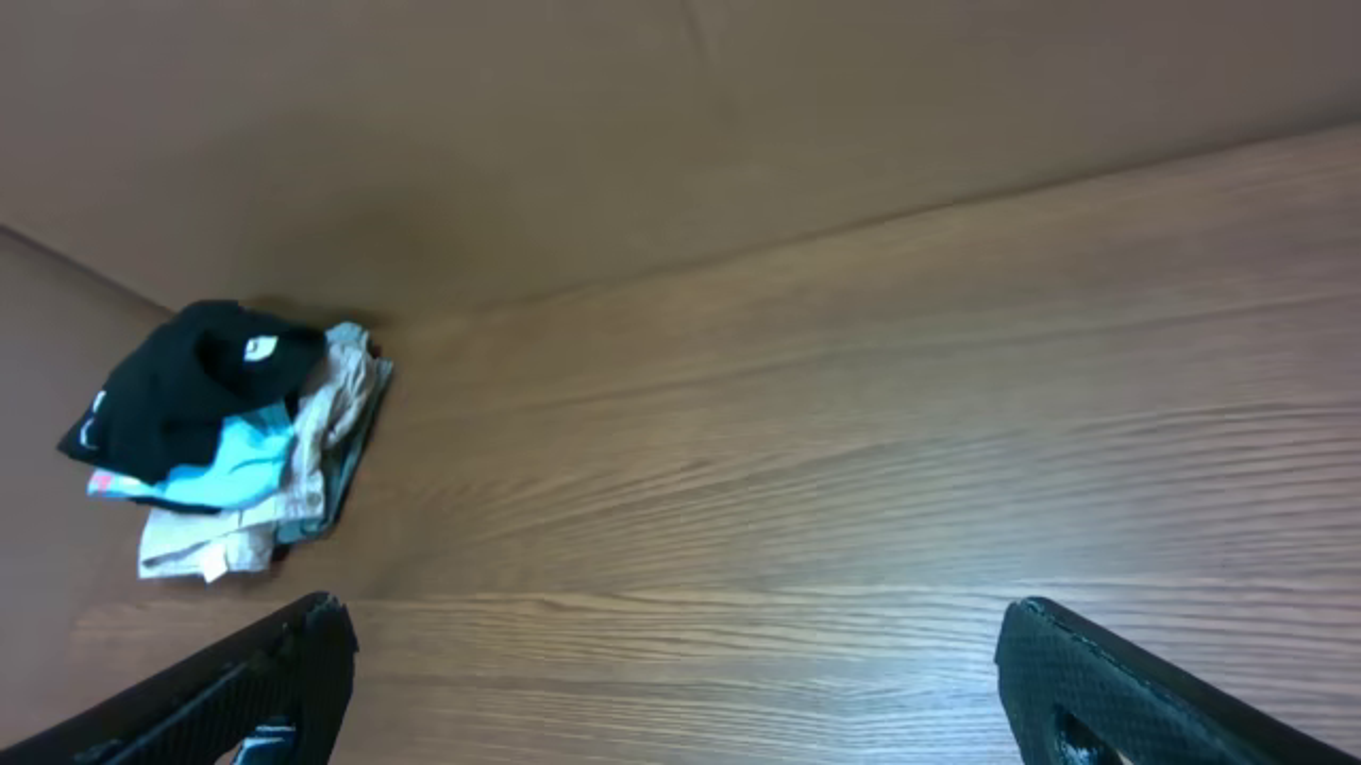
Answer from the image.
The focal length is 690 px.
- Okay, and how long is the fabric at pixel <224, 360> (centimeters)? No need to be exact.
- Around 23 centimetres, longest side.
